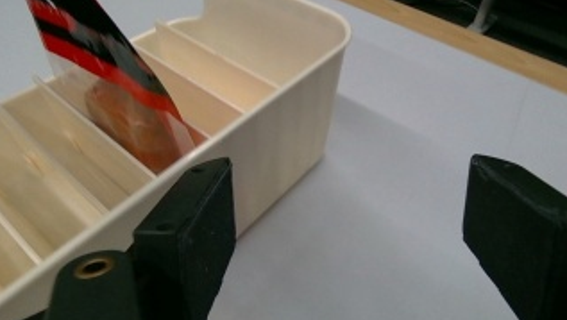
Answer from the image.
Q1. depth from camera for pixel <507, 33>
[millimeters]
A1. About 1551 millimeters.

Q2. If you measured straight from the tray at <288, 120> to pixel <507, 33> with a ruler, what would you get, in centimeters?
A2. About 174.2 centimeters.

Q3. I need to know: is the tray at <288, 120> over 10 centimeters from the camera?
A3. Yes.

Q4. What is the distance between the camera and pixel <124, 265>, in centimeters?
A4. About 6.5 centimeters.

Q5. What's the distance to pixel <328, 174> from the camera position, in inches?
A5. About 10.0 inches.

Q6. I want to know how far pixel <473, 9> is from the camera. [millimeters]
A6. About 1656 millimeters.

